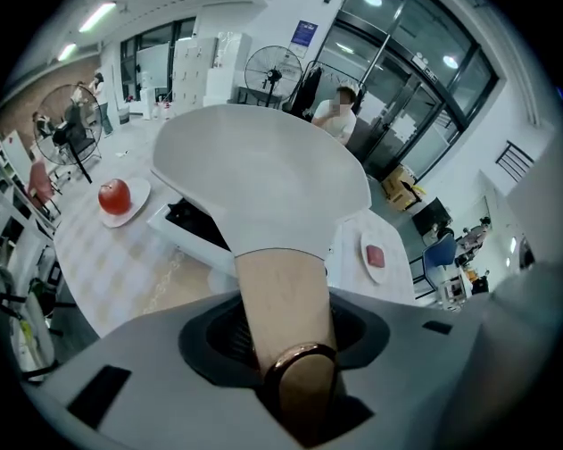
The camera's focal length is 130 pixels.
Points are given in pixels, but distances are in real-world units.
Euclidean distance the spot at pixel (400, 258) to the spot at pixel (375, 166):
3.48 m
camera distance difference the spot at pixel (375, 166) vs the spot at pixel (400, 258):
2.42 m
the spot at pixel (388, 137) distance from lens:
2.25 m
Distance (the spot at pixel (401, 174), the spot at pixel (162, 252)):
3.80 m
